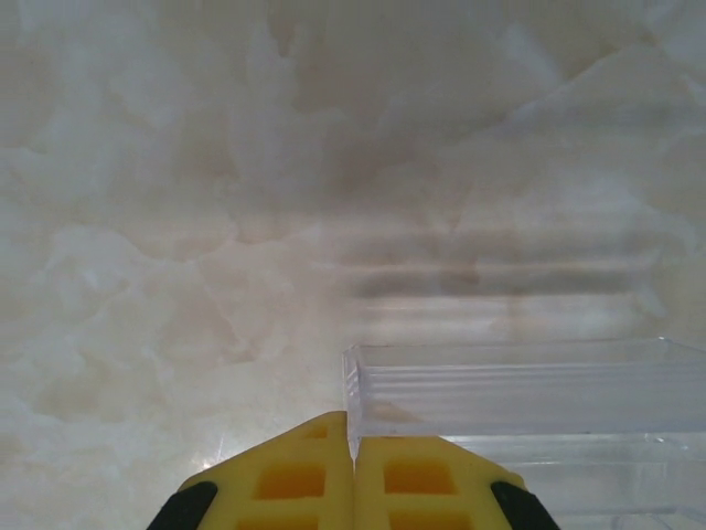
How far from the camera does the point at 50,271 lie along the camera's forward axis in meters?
0.154

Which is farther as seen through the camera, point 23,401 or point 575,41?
point 23,401

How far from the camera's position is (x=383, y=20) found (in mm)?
140

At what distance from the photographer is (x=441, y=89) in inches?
5.67

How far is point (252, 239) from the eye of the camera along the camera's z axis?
0.153 m

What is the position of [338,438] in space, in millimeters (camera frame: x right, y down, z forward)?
(-3, 30, 77)

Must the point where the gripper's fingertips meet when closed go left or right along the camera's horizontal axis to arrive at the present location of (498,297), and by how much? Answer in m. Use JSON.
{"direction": "right", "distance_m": 0.052}

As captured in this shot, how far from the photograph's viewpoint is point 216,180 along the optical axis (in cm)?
14.9

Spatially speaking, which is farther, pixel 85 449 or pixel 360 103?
pixel 85 449

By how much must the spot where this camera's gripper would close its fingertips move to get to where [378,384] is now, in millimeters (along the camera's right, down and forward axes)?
(9, 7, 68)

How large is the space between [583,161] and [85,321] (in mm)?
186

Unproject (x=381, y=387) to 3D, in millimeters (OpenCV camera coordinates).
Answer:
(10, 44, 162)

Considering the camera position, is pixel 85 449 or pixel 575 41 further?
pixel 85 449

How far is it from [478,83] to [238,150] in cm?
8.3

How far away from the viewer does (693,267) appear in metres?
0.155

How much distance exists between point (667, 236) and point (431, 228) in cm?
8.5

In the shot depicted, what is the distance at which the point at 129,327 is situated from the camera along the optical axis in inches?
6.21

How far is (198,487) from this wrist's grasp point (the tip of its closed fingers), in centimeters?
3.9

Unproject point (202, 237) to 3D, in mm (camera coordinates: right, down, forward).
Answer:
(-53, -11, 152)

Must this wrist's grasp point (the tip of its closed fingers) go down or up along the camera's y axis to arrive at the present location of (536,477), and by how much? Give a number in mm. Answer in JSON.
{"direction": "down", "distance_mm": 47}

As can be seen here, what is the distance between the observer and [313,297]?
0.513 feet

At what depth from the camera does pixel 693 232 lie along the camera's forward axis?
153mm

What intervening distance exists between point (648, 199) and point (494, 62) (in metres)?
0.072

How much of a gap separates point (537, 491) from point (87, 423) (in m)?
0.177
